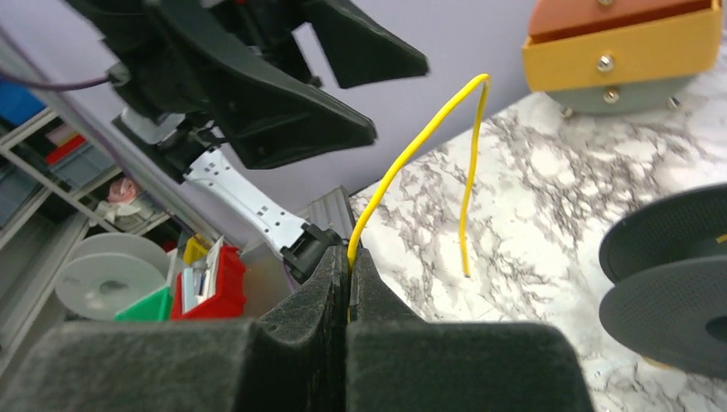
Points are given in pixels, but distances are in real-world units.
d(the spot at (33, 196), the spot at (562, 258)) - 261 centimeters
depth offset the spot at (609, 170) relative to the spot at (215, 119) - 35 centimeters
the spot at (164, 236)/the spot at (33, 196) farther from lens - the spot at (164, 236)
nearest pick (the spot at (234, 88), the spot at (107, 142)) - the spot at (234, 88)
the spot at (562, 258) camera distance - 49 centimeters
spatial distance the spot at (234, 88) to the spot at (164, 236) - 258 centimeters
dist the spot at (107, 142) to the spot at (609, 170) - 83 centimeters
